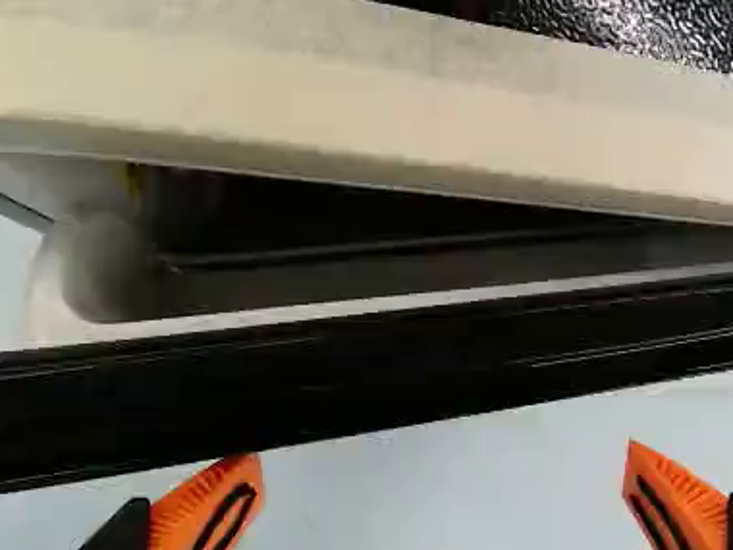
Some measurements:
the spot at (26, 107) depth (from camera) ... 0.146 meters.
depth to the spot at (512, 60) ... 0.161 meters.
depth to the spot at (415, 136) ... 0.154 meters.
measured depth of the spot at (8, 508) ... 0.826 meters.
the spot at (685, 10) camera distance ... 0.174 meters.
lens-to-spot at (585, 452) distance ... 0.919 meters.
